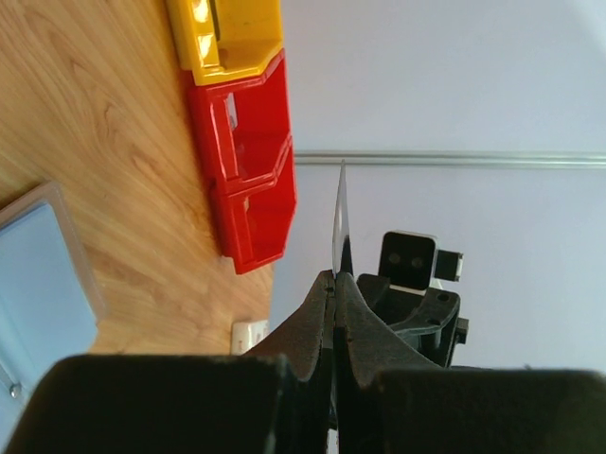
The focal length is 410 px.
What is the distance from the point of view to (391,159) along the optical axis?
0.985m

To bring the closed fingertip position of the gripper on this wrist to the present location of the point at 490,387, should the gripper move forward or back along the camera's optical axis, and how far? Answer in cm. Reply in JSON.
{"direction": "back", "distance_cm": 11.8}

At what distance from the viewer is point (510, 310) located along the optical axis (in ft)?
2.706

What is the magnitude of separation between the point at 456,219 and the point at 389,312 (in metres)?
0.718

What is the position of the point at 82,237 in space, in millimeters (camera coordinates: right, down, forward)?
(-147, 7, 286)

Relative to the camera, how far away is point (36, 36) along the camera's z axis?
0.805ft

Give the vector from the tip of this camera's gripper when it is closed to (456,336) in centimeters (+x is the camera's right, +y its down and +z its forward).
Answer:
(9.1, 5.4, 11.6)

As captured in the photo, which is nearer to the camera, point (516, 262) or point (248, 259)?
point (248, 259)

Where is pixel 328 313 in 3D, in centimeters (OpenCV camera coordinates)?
(0.6, 2.2, 10.2)

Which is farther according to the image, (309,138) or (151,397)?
(309,138)

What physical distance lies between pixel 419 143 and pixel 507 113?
199 millimetres

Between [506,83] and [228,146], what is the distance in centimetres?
58.0

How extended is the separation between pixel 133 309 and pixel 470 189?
82.0 cm

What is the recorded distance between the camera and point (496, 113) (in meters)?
0.824

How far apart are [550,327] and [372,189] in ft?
1.605

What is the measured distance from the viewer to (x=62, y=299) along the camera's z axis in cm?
25.4

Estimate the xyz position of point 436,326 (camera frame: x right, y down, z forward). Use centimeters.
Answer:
(7.7, 5.7, 22.8)

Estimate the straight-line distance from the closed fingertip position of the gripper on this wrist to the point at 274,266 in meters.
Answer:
0.731

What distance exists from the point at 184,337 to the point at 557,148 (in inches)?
36.31

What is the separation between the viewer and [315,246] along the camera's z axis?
37.09 inches

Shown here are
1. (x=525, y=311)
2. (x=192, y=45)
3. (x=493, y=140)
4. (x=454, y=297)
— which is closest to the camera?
(x=454, y=297)

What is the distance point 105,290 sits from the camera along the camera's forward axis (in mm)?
311

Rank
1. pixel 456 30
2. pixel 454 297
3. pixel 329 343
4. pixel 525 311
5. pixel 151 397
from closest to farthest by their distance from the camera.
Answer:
pixel 151 397, pixel 329 343, pixel 454 297, pixel 456 30, pixel 525 311

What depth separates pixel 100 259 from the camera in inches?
12.03

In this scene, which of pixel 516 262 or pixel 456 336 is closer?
pixel 456 336

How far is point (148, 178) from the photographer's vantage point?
1.209 ft

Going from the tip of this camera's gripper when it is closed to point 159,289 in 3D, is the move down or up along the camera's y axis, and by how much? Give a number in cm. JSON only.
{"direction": "down", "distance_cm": 3.9}
